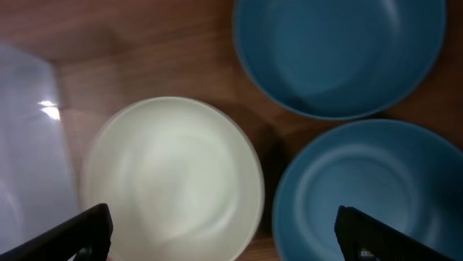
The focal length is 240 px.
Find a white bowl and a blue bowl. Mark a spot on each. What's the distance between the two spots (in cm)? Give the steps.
White bowl: at (172, 171), depth ≈ 30.9 cm
Blue bowl: at (338, 55), depth ≈ 28.5 cm
Offset in the image plane ≈ 25.4 cm
Depth offset = 30.9 - 28.5 = 2.4 cm
Straight-line distance = sqrt(offset in the image plane^2 + depth offset^2) = sqrt(25.4^2 + 2.4^2) = 25.5 cm
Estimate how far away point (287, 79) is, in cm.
29.2
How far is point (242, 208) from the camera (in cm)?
29.3
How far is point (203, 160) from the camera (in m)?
0.304
